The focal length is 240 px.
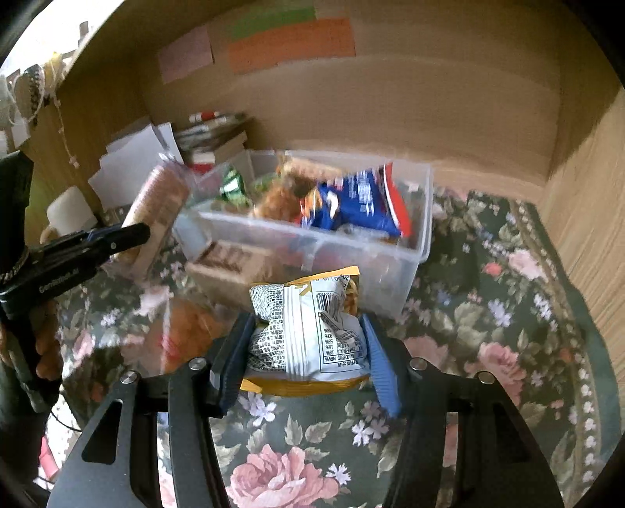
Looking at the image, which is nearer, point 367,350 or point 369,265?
point 367,350

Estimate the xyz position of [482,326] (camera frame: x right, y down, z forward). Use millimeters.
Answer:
(146, 56, 156)

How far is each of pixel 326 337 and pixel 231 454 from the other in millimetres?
110

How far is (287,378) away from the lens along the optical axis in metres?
0.090

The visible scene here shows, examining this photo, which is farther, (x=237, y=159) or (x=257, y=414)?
(x=237, y=159)

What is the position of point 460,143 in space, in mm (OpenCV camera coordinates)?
(219, -164, 265)

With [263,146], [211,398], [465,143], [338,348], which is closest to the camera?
[211,398]

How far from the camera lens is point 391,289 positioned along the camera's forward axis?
0.161 metres

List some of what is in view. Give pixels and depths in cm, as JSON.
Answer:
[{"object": "bin", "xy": [385, 281], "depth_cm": 15.8}]

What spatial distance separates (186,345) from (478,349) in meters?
0.213

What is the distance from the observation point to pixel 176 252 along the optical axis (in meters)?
0.285

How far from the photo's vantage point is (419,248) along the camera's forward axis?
139 mm

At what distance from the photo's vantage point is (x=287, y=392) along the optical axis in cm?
10.0

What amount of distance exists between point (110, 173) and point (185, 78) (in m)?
0.228

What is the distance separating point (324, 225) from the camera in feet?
0.626

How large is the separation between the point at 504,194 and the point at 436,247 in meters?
0.199

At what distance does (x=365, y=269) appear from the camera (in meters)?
0.158

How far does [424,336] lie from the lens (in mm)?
163
